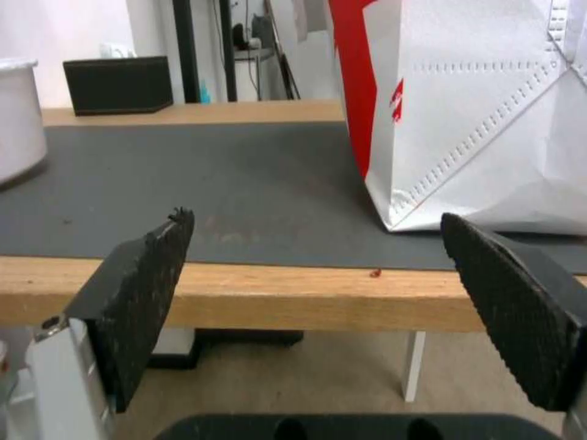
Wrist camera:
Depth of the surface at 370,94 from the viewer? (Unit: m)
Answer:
About 0.231 meters.
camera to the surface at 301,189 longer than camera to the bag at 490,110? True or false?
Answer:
True.
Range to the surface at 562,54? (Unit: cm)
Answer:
About 19.2 centimeters.
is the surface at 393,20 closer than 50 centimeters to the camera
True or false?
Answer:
True.
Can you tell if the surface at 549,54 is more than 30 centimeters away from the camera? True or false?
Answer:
False.
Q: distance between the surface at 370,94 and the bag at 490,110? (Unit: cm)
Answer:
About 8.4 centimeters.
